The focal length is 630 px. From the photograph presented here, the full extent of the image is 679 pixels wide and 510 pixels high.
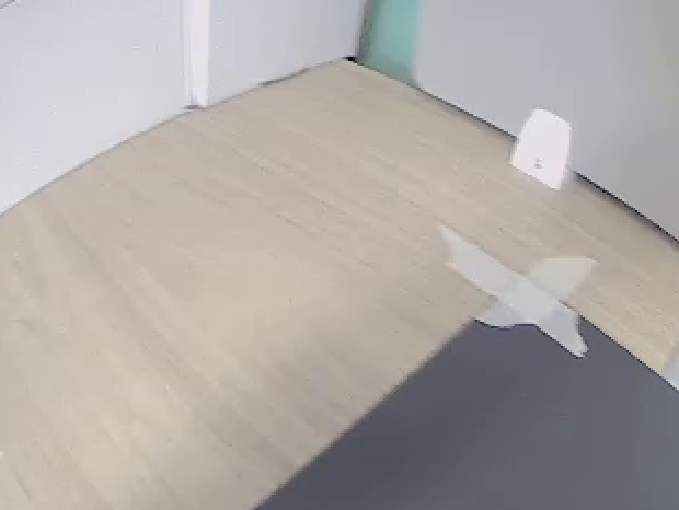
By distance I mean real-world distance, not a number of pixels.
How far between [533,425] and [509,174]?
0.24 metres

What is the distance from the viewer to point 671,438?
29.9 cm

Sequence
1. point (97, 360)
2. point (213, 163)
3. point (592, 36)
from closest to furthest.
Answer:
point (97, 360) → point (592, 36) → point (213, 163)

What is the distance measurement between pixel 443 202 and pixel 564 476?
0.22 metres

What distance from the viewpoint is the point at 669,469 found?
283 mm

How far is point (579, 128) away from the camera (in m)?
0.44

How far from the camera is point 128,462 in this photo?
0.28 metres

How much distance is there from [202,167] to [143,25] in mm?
142

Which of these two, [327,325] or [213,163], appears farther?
[213,163]

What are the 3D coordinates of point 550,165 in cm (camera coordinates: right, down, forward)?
(16.7, -7.8, 47.0)

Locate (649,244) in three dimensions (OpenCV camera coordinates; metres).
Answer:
(0.240, -0.018, 0.432)

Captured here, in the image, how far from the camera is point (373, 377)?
1.072 ft

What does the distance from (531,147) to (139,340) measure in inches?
13.09

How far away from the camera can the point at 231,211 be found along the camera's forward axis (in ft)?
1.40

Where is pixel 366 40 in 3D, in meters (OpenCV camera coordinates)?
(0.026, -0.239, 0.628)

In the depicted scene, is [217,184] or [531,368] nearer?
[531,368]

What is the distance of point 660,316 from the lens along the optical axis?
373mm

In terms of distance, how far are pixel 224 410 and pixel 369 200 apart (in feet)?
0.64

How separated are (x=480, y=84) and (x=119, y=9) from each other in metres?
0.31

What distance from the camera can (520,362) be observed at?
338 mm

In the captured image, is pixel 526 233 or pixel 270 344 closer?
pixel 270 344

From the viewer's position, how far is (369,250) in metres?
0.40

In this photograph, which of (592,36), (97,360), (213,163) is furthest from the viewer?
(213,163)
